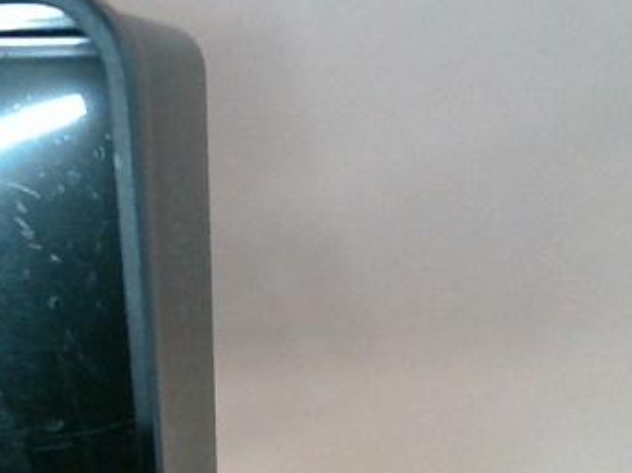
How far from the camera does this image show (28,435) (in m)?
0.197

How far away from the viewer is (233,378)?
43.5 centimetres

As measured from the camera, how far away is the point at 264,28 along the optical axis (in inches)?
14.56

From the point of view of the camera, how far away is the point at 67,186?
17.2 cm

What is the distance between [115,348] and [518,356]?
0.324 meters

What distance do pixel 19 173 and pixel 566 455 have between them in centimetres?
42.1

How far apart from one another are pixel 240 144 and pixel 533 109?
0.517 ft

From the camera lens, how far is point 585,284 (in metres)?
0.441

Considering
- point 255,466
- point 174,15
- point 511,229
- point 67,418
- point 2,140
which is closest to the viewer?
point 2,140

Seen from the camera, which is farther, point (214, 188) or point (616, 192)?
point (616, 192)

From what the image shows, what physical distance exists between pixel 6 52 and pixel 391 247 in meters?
0.284

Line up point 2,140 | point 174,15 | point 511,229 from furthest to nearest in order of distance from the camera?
point 511,229 → point 174,15 → point 2,140

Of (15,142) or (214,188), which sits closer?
(15,142)

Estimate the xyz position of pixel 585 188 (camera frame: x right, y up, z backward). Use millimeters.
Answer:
(148, 26, -421)

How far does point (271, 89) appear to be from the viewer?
1.249ft

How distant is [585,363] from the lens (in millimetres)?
460

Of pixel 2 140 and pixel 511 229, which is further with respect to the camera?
pixel 511 229

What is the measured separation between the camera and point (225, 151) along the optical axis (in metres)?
0.388

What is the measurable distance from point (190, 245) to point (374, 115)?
0.263m

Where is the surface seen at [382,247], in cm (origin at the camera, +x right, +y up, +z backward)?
(3.7, -0.7, -41.8)

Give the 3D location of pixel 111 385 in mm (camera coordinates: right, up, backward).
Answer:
(-57, -42, -191)

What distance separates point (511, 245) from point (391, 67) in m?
0.126

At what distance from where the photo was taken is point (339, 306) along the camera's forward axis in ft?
1.401
